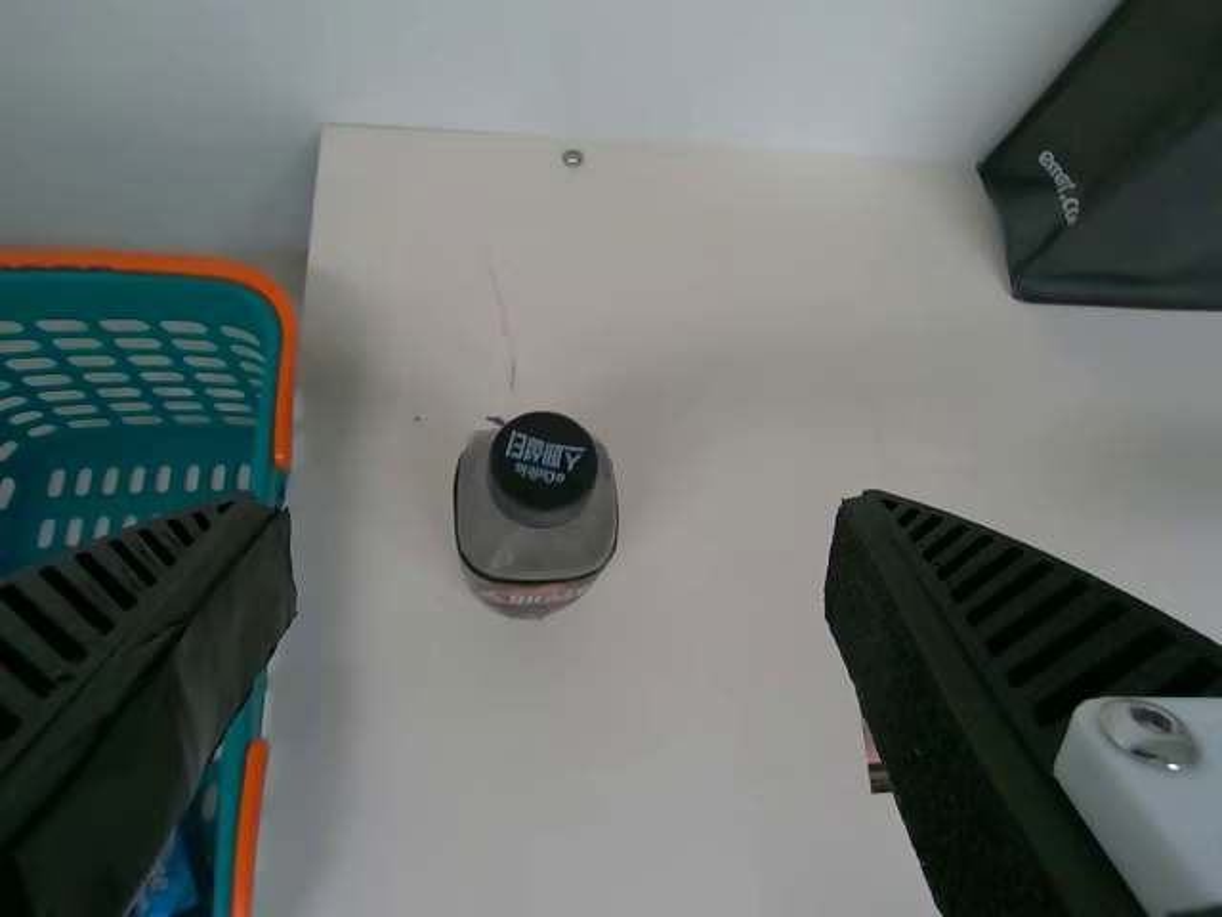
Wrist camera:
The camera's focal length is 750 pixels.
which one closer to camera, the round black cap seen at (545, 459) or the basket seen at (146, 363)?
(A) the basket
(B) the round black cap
B
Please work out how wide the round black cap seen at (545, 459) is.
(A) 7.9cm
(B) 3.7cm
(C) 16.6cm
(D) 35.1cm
B
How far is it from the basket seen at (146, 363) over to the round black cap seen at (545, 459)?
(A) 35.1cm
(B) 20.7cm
A
